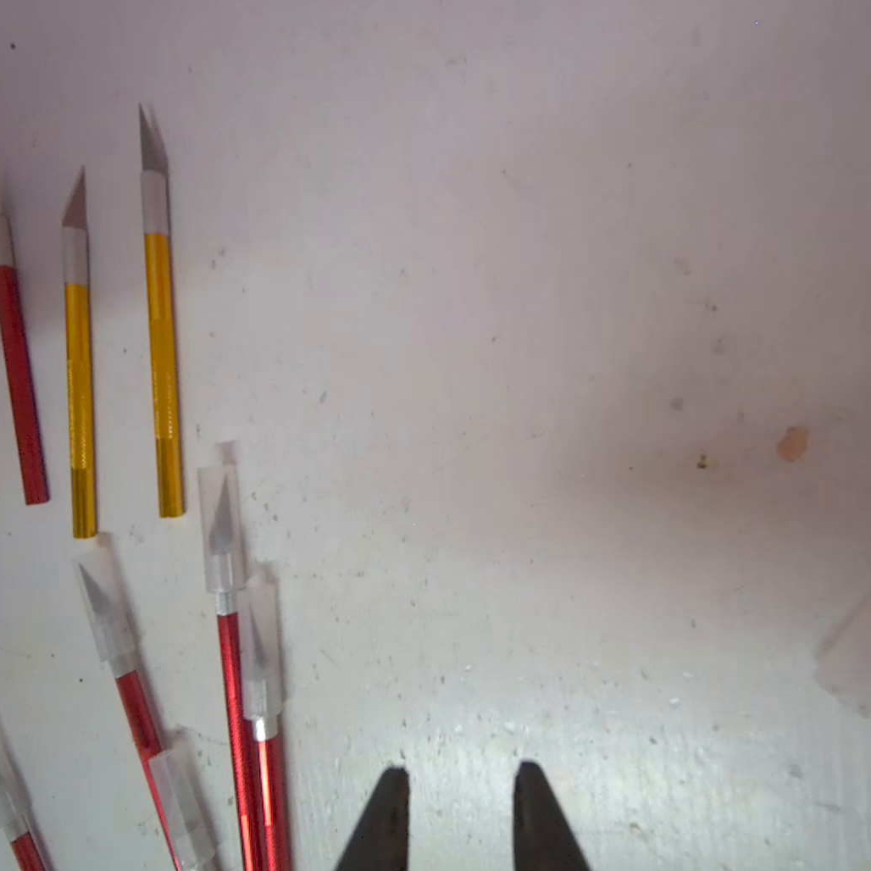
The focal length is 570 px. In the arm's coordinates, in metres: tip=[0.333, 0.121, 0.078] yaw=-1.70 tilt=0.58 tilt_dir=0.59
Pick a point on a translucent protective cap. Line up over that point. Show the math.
Translucent protective cap: at (100, 577)
Where the gripper would land: (567, 660)
Offset right in the image ≈ -0.195 m
Offset up in the image ≈ 0.004 m
Image right, in the arm's axes = (cos(yaw), sin(yaw)) = (cos(-1.70), sin(-1.70)) = (-0.129, -0.992)
Image up, in the arm's axes = (-sin(yaw), cos(yaw)) = (0.992, -0.129)
Move = offset right · image right + offset up · image up = -0.195 · (-0.129, -0.992) + 0.004 · (0.992, -0.129) = (0.029, 0.193) m
Goal = tip + move = (0.333, 0.121) + (0.029, 0.193) = (0.362, 0.314) m
Length of the move = √(0.029² + 0.193²) = 0.195 m
Lined up before moving (within 0.02 m)? 0.195 ≥ 0.02, so no
